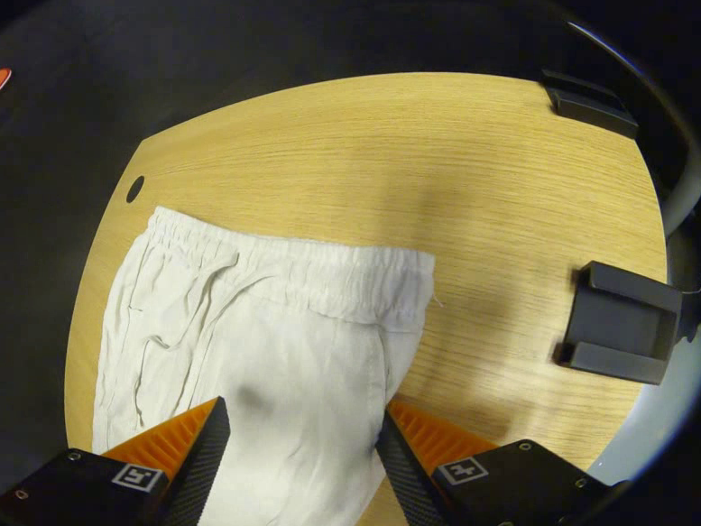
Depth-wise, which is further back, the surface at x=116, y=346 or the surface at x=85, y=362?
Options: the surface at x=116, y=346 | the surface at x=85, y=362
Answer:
the surface at x=85, y=362
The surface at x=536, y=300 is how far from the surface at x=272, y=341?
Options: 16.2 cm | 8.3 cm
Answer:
16.2 cm
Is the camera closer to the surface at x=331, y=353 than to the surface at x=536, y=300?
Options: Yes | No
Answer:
No
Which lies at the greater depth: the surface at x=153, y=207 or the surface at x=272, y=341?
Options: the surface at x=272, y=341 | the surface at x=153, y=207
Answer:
the surface at x=153, y=207
